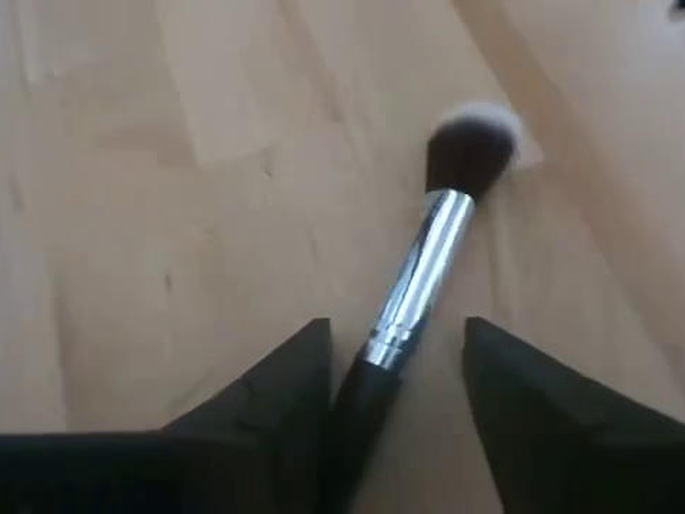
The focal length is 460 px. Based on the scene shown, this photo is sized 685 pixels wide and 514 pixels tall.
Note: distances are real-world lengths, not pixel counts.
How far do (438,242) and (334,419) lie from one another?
0.041 meters

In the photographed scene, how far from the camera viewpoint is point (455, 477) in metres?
0.086

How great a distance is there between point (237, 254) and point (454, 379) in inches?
2.07

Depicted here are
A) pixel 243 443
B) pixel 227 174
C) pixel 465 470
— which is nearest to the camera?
pixel 243 443

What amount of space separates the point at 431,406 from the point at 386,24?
9.6 centimetres

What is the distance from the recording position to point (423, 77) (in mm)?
113

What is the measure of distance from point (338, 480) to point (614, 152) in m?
0.092

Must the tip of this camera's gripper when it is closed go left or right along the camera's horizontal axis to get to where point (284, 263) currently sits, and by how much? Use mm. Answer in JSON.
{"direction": "left", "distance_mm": 27}

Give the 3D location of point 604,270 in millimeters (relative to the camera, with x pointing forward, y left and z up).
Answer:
(95, -55, -3)

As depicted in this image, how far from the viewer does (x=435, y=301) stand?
96 millimetres

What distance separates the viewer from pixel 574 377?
0.243ft

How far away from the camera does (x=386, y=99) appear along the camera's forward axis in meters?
0.112

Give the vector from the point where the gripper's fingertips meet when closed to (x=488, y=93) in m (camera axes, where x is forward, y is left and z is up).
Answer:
(0.001, -0.021, 0.058)

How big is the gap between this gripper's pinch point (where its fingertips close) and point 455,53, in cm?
7.2

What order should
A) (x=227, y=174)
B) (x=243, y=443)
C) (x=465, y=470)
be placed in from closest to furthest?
(x=243, y=443) → (x=465, y=470) → (x=227, y=174)

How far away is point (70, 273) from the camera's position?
10.8 cm

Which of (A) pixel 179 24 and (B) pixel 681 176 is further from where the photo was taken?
(A) pixel 179 24

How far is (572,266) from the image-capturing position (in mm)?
96

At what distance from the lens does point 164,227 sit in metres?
0.107

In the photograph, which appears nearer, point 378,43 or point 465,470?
point 465,470

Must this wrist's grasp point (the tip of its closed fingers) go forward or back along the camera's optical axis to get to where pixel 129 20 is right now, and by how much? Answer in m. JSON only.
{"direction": "forward", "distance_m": 0.020}

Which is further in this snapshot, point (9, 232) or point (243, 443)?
point (9, 232)

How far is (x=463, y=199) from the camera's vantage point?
9.7 centimetres

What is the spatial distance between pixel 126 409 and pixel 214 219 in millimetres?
44

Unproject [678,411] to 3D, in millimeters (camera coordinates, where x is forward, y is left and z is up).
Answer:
(86, -65, -30)

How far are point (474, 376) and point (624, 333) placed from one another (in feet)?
0.102

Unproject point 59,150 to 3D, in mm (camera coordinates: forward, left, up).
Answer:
(118, 70, 26)
